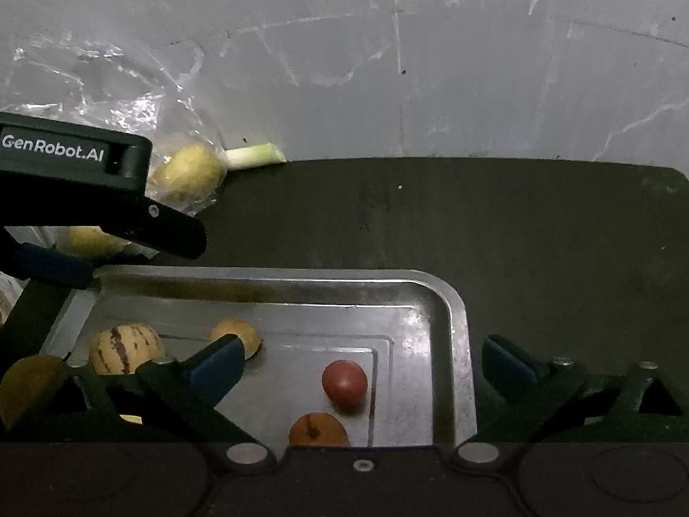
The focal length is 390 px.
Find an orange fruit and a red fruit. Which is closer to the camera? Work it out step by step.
Orange fruit: pixel (318, 430), depth ≈ 17.1 cm
Red fruit: pixel (344, 382), depth ≈ 19.8 cm
Comparison: 17.1 < 19.8
Answer: orange fruit
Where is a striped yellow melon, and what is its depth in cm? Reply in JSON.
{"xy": [126, 348], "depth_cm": 18.9}
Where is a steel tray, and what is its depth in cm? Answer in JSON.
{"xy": [456, 335], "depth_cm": 21.3}
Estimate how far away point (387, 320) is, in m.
0.241
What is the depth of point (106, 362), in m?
0.183
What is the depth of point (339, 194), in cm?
33.4
